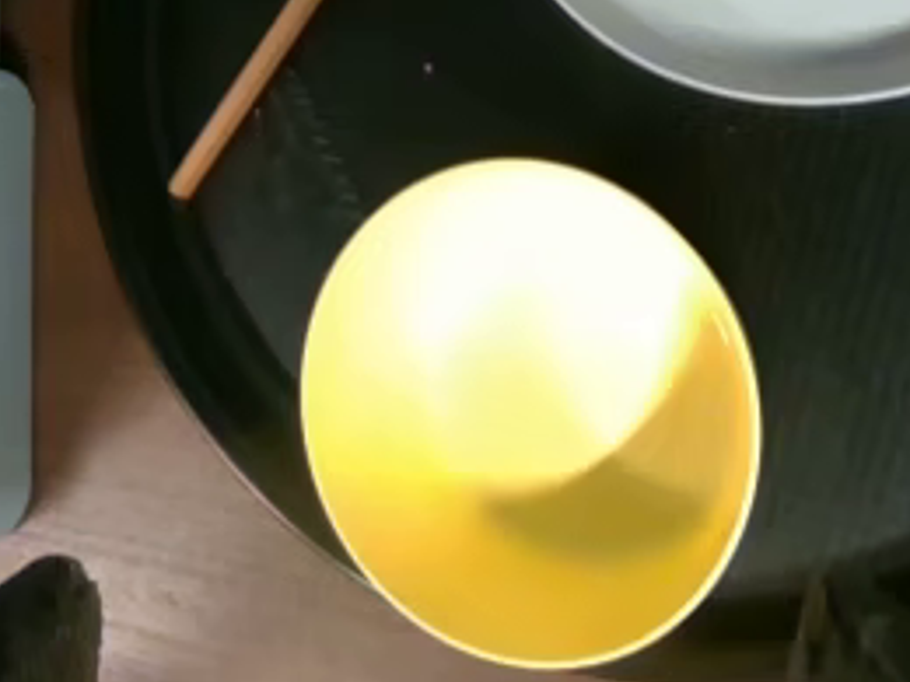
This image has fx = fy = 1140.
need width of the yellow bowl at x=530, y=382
Close to 11.6 centimeters.
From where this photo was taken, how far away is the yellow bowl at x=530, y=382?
Roughly 30.4 centimeters from the viewpoint.
